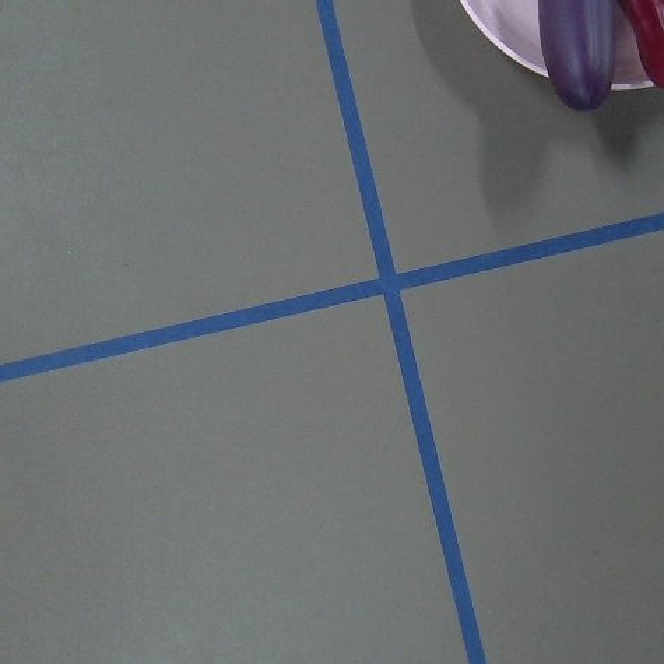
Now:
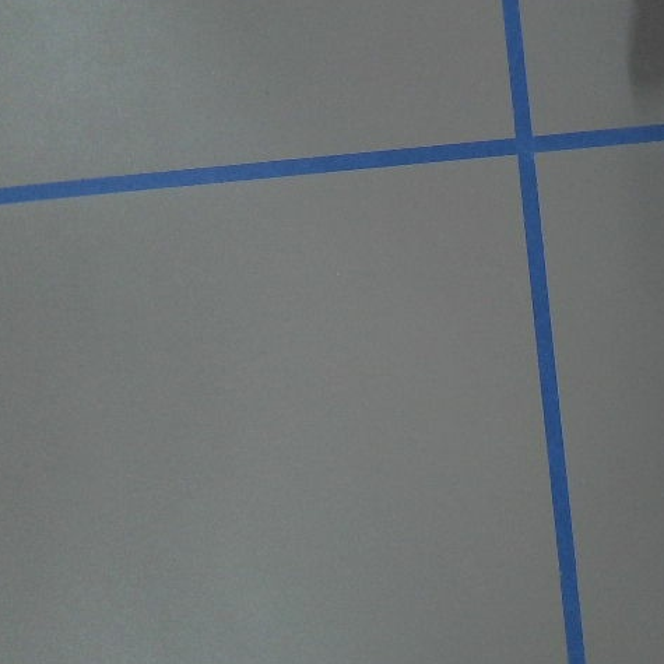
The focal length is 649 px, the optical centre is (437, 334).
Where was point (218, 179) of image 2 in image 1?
[88, 356]
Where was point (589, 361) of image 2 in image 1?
[479, 489]
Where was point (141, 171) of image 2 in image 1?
[11, 358]
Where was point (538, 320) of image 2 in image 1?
[424, 455]
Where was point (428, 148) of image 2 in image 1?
[293, 299]
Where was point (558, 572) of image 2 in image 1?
out of view
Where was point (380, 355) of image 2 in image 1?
[272, 511]
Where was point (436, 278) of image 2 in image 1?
[318, 427]
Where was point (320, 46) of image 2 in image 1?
[173, 211]
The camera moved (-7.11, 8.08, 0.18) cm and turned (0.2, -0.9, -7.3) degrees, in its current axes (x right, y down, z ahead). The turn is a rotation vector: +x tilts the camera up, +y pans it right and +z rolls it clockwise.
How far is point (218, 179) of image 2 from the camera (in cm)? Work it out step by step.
Same point in image 1: (88, 356)
Lens distortion: small
With the camera's turn undone = (88, 356) rotated by (-0.2, 0.9, 7.3) degrees = (101, 315)
Disparity in y = 315 - 179 = 136 px
Pixels from centre = 315 - 334 = -19 px
Depth = (focal length * move down - pixels from centre * move ahead) / disparity = (649 * 8.08 - (-19) * 0.18) / 136 = (5243.92 - (-3.42)) / 136 = 5247.34 / 136 = 38.6 cm
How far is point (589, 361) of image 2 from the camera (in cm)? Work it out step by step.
Same point in image 1: (479, 489)
Lens distortion: small
With the camera's turn undone = (479, 489) rotated by (-0.2, 0.9, 7.3) degrees = (469, 496)
Disparity in y = 496 - 361 = 135 px
Pixels from centre = 496 - 334 = 162 px
Depth = (focal length * move down - pixels from centre * move ahead) / disparity = (649 * 8.08 - 162 * 0.18) / 135 = (5243.92 - 29.16) / 135 = 5214.76 / 135 = 38.6 cm
